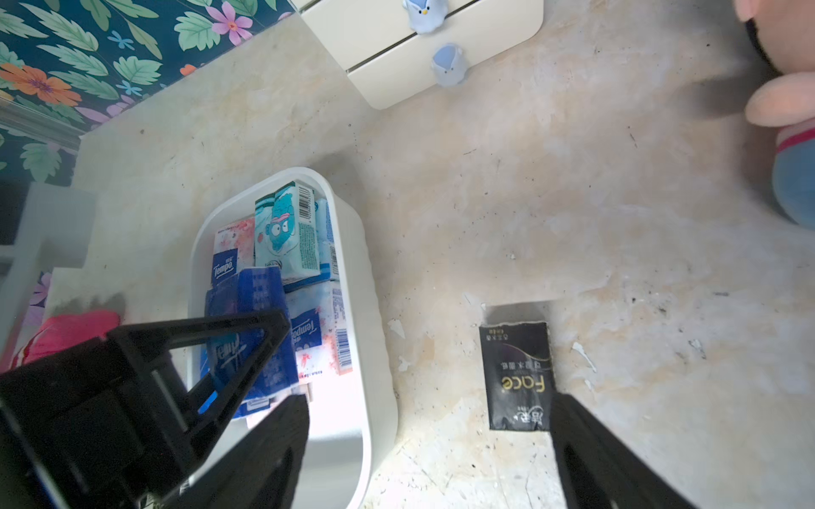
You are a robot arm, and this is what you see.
Before I pick it up, is the black packet seen at [516, 356] wider than 30 mm? Answer yes or no.
Yes
How far does the camera sit from the blue packet seen at [259, 287], in millimetres?
204
